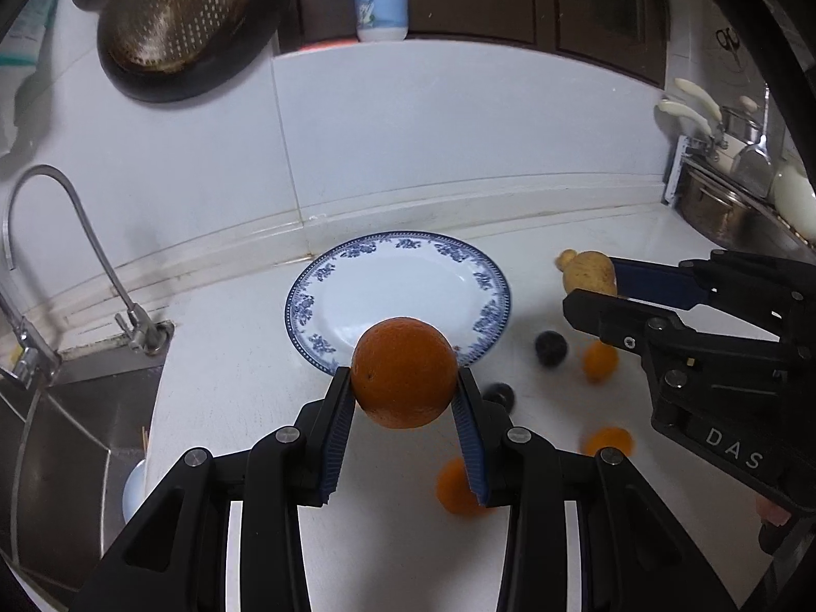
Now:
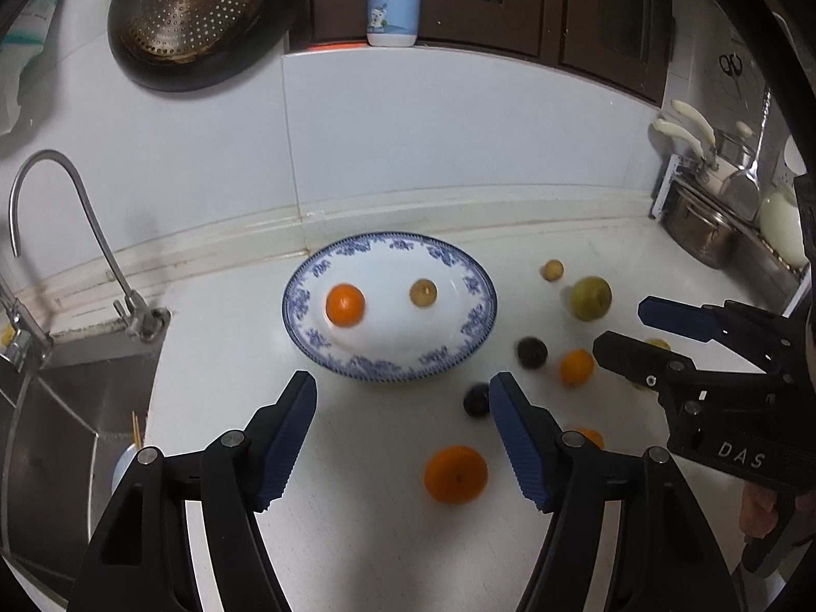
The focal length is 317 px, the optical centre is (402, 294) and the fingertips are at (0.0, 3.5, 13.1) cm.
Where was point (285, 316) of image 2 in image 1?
[288, 322]
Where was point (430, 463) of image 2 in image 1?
[442, 473]
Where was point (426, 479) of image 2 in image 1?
[439, 490]
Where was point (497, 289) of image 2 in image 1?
[511, 283]
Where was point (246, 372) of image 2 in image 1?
[250, 382]
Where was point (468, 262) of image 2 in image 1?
[478, 258]
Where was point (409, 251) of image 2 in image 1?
[416, 249]
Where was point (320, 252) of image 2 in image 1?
[323, 256]
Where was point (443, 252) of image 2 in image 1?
[451, 249]
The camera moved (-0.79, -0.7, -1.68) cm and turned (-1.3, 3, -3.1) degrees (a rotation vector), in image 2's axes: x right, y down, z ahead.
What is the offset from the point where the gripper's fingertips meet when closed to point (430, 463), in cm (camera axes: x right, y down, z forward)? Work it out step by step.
In image 1: (442, 473)
Lens distortion: too large to triangulate
Estimated depth ≈ 17.9 cm
Right of the camera ≈ 1.8 cm
Down from the camera ≈ 10.7 cm
Offset = (right, down, depth) - fingertips = (1.8, 10.7, 17.9) - (0.0, 3.5, 13.1) = (1.8, 7.2, 4.8) cm
Would closing now pinch that exact spot? no
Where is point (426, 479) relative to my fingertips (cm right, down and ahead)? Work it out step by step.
In image 1: (439, 490)
Lens distortion: significant, but it mostly cancels in the depth
Without the rotation = (439, 490) rotated by (1.3, -3, 3.1) degrees = (412, 481)
Disparity in x = 412 - 426 = -14 px
Pixels from centre = 412 - 402 = 10 px
Depth = (focal length * move right - pixels from centre * move ahead) / disparity = (317 * (-0.79) - 10 * (-1.68)) / (-14) = (-250.43 - (-16.8)) / (-14) = -233.63 / (-14) = 16.7 cm
Right of the camera ≈ 1.4 cm
Down from the camera ≈ 11.1 cm
Offset = (right, down, depth) - fingertips = (1.4, 11.1, 16.7) - (0.0, 3.5, 13.1) = (1.4, 7.6, 3.6) cm
Would closing now pinch that exact spot? no
